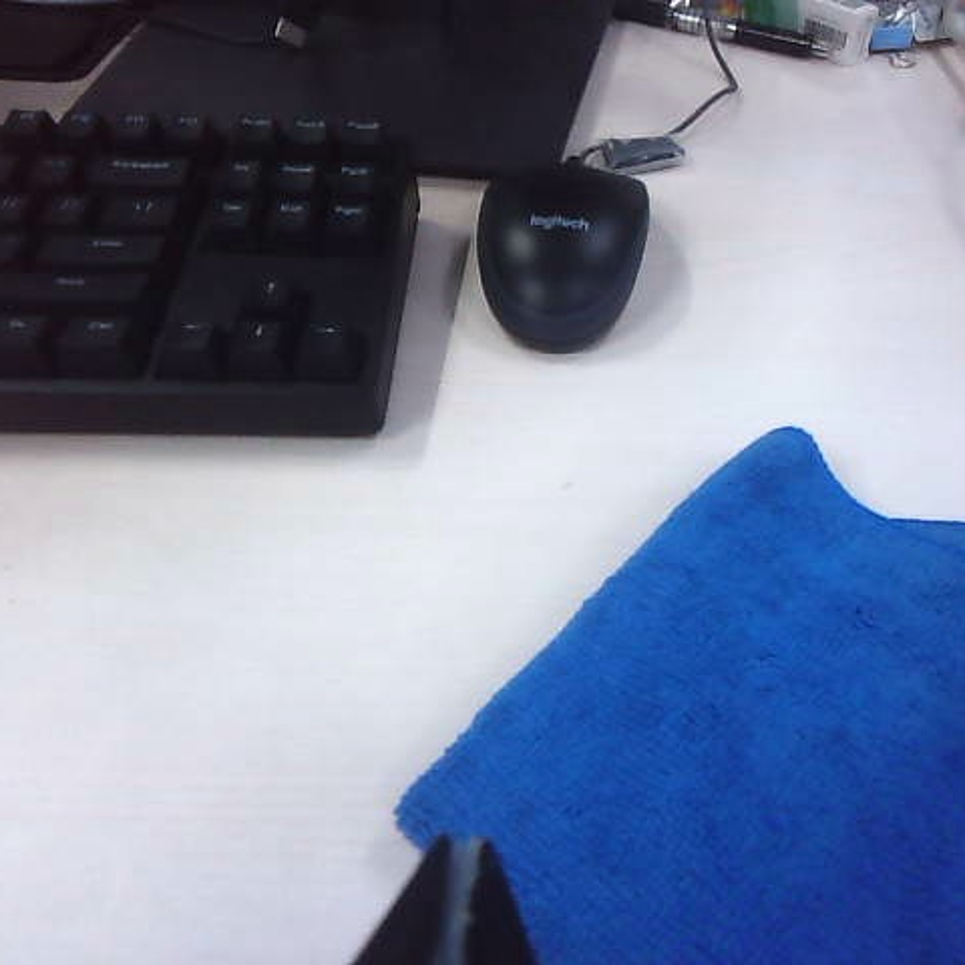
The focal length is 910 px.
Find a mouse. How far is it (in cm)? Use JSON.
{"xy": [561, 250], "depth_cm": 30.9}
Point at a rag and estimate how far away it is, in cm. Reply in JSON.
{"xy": [835, 722], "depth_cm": 19.9}
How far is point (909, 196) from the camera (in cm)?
40.6
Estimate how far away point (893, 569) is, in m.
0.227
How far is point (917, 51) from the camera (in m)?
0.524
